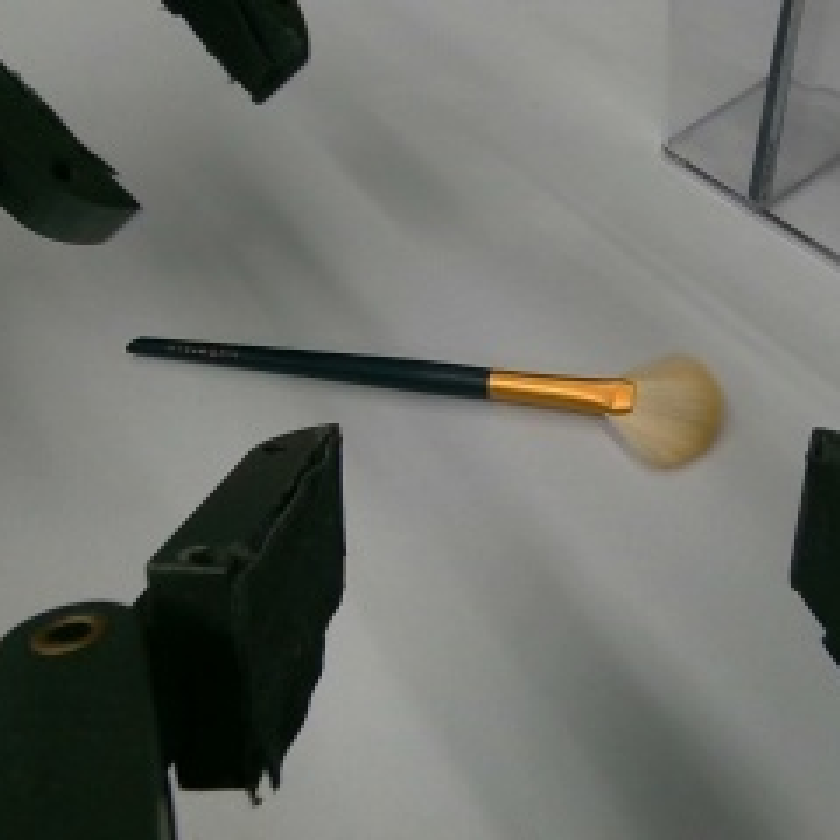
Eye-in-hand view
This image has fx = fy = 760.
What's the minimum gripper opening that fits around the yellow brush tuft at <670, 428>?
Answer:
0.025 metres
From the camera, how far is the yellow brush tuft at <670, 428>?
Answer:
0.174 metres
